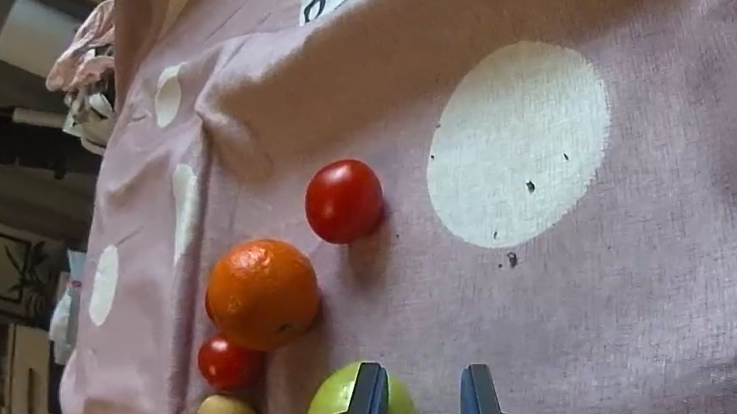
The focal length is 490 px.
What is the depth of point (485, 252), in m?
0.146
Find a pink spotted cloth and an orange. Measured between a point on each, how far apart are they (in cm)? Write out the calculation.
Pink spotted cloth: pixel (684, 29), depth ≈ 11.6 cm
Orange: pixel (261, 291), depth ≈ 16.0 cm
Difference across the image ≈ 15.1 cm
Depth difference = 16.0 - 11.6 = 4.4 cm
Distance = √(difference across the image² + depth difference²) = √(15.1² + 4.4²) = 15.7 cm
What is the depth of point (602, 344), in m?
0.116
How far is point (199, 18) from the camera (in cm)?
37.7
